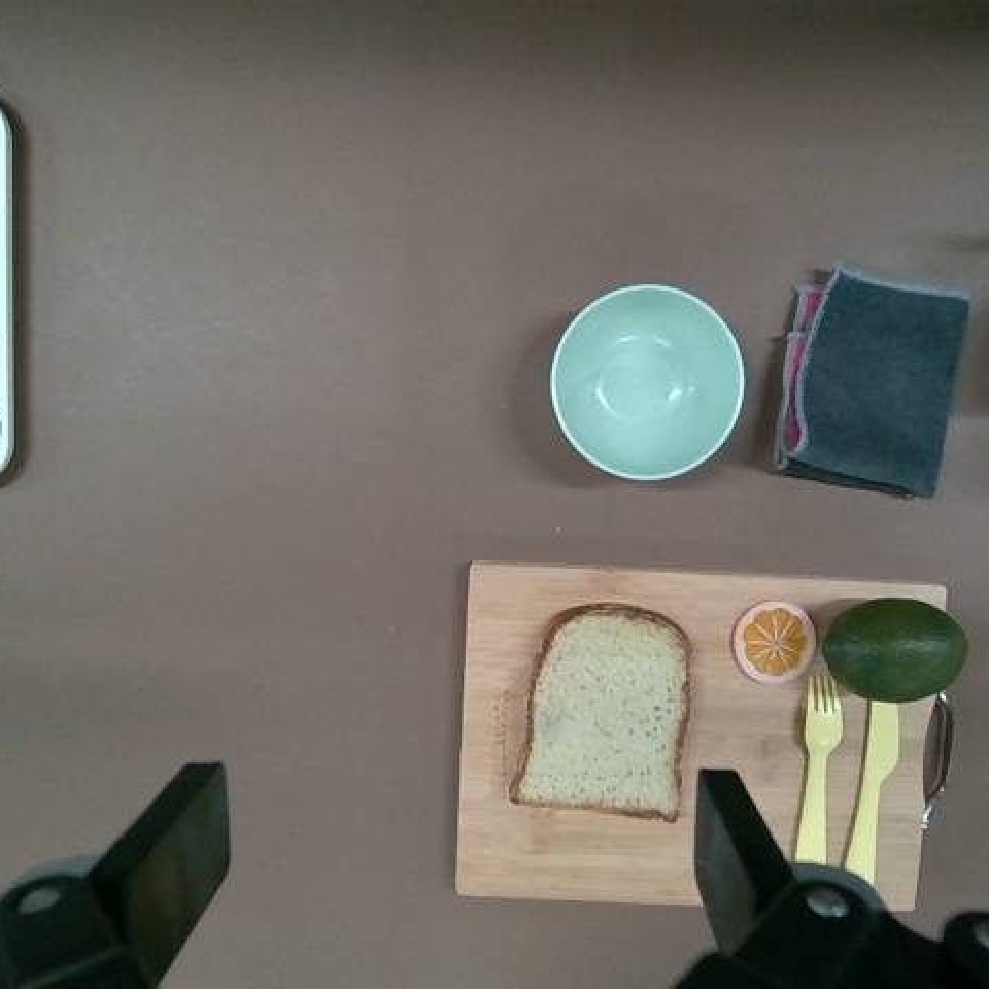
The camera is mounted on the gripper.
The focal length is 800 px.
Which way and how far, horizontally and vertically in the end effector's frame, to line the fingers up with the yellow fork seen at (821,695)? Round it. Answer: right: 22cm / down: 12cm
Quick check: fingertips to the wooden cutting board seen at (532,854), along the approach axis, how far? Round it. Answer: 37cm
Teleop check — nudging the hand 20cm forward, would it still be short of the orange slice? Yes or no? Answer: yes
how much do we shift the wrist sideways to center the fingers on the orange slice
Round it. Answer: right: 19cm
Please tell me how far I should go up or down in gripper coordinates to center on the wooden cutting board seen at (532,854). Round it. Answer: down: 24cm
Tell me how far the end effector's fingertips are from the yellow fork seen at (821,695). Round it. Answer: 44cm
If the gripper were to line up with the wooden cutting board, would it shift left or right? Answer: right
